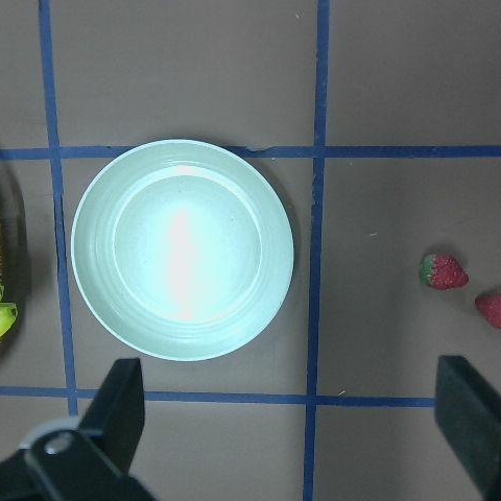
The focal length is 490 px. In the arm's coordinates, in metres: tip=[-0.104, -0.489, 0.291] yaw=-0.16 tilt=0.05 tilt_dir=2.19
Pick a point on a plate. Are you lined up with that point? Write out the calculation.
Plate: pixel (184, 247)
Where the gripper would land: (285, 240)
Error right in the picture: about -0.092 m
Error up in the picture: about -0.007 m
Picture right, in the arm's axes = (cos(yaw), sin(yaw)) = (cos(-0.16), sin(-0.16)) = (0.987, -0.159)
Picture up, in the arm's axes = (-sin(yaw), cos(yaw)) = (0.159, 0.987)
Move = error right * picture right + error up * picture up = -0.092 * (0.987, -0.159) + (-0.007) * (0.159, 0.987) = (-0.092, 0.008) m
Target = tip + move = (-0.104, -0.489) + (-0.092, 0.008) = (-0.196, -0.481) m
Length of the move = sqrt((-0.092)^2 + 0.008^2) = 0.092 m
Lined up (within 0.02 m)? 0.092 >= 0.02, so no
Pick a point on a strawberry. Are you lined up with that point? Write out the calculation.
Strawberry: pixel (440, 271)
Where the gripper would land: (285, 240)
Error right in the picture: about 0.131 m
Error up in the picture: about -0.025 m
Picture right, in the arm's axes = (cos(yaw), sin(yaw)) = (cos(-0.16), sin(-0.16)) = (0.987, -0.159)
Picture up, in the arm's axes = (-sin(yaw), cos(yaw)) = (0.159, 0.987)
Move = error right * picture right + error up * picture up = 0.131 * (0.987, -0.159) + (-0.025) * (0.159, 0.987) = (0.125, -0.046) m
Target = tip + move = (-0.104, -0.489) + (0.125, -0.046) = (0.021, -0.535) m
Length of the move = sqrt(0.125^2 + (-0.046)^2) = 0.133 m
Lined up (within 0.02 m)? 0.133 >= 0.02, so no
